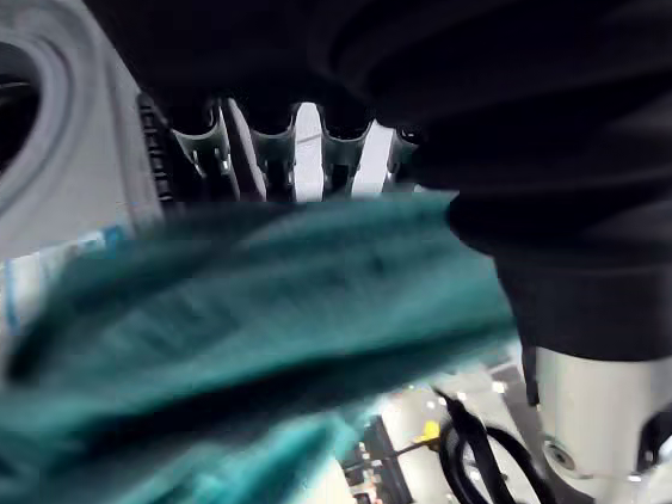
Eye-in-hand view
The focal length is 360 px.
1. Between pixel x=519, y=296 and pixel x=600, y=225, which is at greater depth?
pixel x=519, y=296
2. Checking: how far is pixel x=492, y=174 from pixel x=167, y=366, in centimetres?
approximately 11.4 cm
3. What depth would a depth sensor at the camera report for pixel x=167, y=366, in centimetres?
approximately 12.0 cm
4. How far are pixel x=600, y=225 and pixel x=519, y=296 from each other, in centimetres?
approximately 3.1 cm
5. How much farther than pixel x=492, y=174 is pixel x=263, y=227 from the camera, in centimetres?
approximately 6.2 cm
6. What distance is pixel x=563, y=307 from the camera at, in centimetres?
approximately 7.5 cm
7. Find the distance between pixel x=633, y=370 and the camera. Give it in centimetres.
approximately 8.5 cm
8. Checking: how far is pixel x=263, y=227 from pixel x=633, y=370, in centimetres?
approximately 11.6 cm
